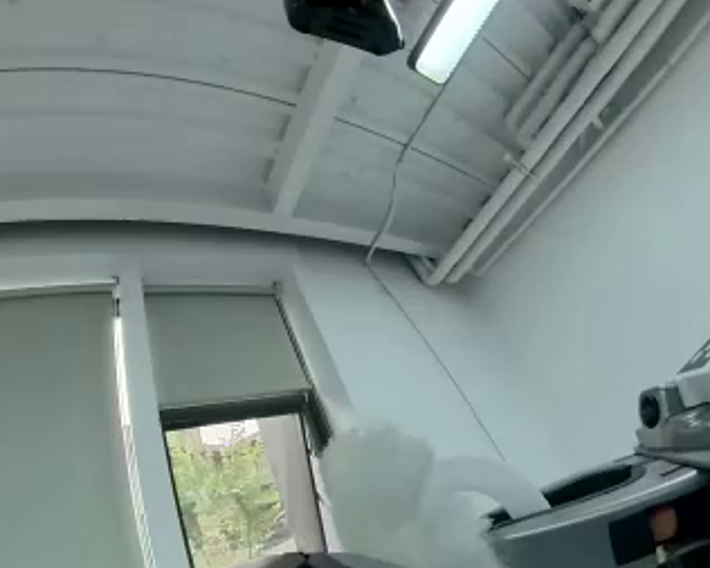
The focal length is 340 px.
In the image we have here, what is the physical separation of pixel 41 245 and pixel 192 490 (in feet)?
3.97

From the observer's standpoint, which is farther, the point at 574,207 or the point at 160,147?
the point at 574,207

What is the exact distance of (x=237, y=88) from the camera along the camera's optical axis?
1.36 meters

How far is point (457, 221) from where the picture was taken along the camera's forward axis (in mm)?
2481

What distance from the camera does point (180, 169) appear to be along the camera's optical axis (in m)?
1.45

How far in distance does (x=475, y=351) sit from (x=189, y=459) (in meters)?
1.72

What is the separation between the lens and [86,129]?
1.12 meters

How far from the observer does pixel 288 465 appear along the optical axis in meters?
1.46

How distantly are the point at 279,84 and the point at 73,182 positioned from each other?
3.129ft

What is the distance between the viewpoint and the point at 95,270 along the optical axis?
1.23 metres

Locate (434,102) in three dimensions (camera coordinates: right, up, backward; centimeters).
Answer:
(42.3, 95.8, -180.6)

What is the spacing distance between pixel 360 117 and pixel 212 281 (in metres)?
1.08

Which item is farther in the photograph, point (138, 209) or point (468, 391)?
point (468, 391)

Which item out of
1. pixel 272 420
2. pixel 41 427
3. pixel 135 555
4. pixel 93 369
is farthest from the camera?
pixel 272 420

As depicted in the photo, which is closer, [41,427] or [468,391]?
[41,427]

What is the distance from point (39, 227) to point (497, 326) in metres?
2.71

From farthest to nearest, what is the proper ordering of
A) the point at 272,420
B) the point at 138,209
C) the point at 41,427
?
the point at 272,420
the point at 138,209
the point at 41,427

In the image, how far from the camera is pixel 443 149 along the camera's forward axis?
204.3 cm

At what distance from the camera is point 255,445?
4.693ft

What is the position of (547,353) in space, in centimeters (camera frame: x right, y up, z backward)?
(125.9, -38.6, -210.0)

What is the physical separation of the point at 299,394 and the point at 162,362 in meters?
0.61

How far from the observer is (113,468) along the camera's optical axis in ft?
2.62

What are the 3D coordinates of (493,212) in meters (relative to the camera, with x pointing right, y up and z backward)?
(0.839, 0.461, -2.138)
